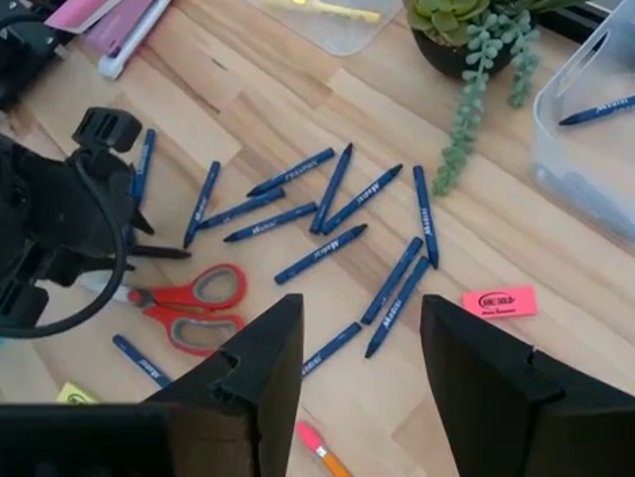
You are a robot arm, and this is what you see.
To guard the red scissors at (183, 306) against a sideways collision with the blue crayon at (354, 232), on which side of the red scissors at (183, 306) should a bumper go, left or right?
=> Right.
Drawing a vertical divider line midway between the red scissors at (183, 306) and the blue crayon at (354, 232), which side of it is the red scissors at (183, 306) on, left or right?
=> Left.
